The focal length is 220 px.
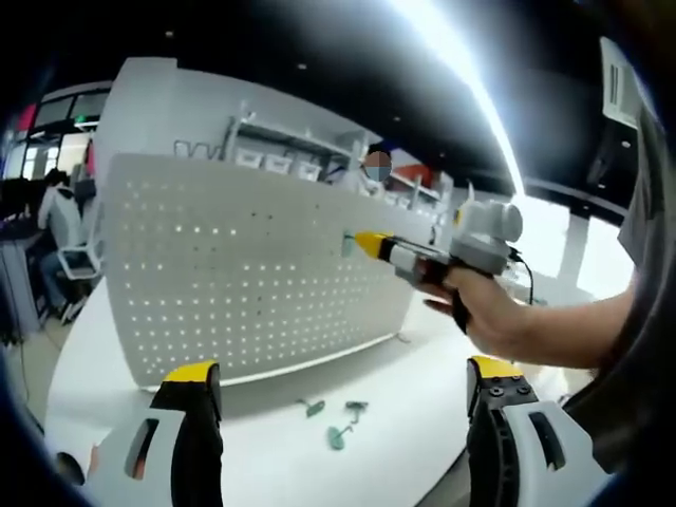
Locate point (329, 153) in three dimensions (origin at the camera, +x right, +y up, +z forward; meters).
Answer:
(-0.161, 1.392, 2.769)

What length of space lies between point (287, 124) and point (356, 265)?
9.299 feet

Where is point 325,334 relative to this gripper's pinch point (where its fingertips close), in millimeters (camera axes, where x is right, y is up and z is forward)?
(-30, -112, 335)

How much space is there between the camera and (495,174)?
372.3 cm

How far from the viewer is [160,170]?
0.19 metres

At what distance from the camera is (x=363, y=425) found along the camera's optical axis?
31.2cm

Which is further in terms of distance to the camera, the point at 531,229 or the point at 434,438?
the point at 531,229

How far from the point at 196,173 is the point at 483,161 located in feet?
15.06

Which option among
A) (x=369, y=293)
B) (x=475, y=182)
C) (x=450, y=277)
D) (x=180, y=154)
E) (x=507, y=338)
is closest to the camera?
(x=507, y=338)

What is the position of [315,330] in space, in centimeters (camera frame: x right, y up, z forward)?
(-5.2, -14.5, 43.4)

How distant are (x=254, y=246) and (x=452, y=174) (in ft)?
17.44

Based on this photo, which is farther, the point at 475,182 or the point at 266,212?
the point at 475,182

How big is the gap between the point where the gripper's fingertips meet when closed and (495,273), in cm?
17.3

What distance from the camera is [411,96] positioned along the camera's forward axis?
2.19 metres

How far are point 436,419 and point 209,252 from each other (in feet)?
1.62

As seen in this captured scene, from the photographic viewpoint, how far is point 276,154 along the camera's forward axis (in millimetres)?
2554

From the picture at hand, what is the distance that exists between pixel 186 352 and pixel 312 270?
0.26 metres

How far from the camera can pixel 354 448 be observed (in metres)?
0.26

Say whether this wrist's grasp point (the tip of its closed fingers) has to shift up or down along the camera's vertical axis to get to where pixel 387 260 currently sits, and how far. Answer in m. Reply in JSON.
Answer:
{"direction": "up", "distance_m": 0.048}

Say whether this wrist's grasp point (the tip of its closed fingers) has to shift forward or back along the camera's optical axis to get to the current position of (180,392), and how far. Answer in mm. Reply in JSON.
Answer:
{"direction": "back", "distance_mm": 61}

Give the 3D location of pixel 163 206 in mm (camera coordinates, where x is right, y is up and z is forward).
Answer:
(-218, 63, 205)

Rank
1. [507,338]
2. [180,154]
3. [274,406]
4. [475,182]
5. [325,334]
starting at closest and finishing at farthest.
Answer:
[507,338] < [274,406] < [325,334] < [180,154] < [475,182]

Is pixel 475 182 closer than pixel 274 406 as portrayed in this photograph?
No

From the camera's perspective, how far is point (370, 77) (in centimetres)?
196.5

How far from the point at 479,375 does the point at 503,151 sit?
12.515 feet

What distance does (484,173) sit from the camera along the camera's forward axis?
12.634 feet

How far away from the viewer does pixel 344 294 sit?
0.46 metres
